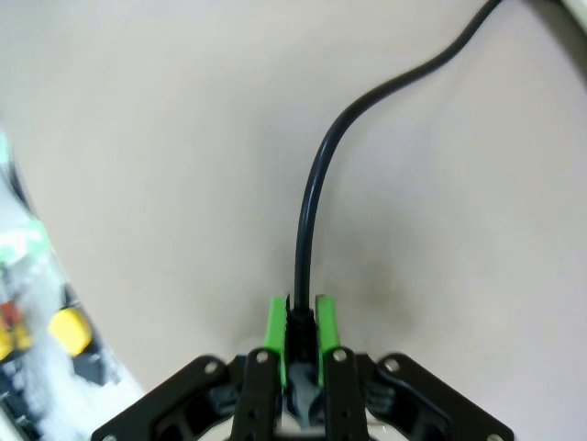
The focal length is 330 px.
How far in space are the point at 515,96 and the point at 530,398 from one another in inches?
8.15

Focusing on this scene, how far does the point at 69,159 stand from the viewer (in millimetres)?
209

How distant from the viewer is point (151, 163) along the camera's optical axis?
19.8cm

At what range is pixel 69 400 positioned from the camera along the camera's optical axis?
0.412 meters

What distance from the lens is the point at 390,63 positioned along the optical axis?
0.170 meters

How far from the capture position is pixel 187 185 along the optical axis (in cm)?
19.5

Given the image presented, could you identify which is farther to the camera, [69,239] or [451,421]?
[69,239]

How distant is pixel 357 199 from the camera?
18.1 centimetres

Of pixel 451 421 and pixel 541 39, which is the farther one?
pixel 541 39

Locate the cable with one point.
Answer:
[310,202]

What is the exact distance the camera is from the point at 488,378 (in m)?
0.178

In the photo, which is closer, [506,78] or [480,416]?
[480,416]

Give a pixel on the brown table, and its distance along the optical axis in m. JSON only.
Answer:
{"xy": [165, 138], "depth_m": 0.195}

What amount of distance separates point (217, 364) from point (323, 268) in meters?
0.101

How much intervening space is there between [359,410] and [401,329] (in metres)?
0.120

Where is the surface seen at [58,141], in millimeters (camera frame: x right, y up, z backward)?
(-187, 68, -210)

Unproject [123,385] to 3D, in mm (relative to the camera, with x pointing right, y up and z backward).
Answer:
(-240, -221, -387)

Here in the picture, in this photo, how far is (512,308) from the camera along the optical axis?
0.172 m

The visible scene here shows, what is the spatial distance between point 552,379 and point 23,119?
1.583 ft
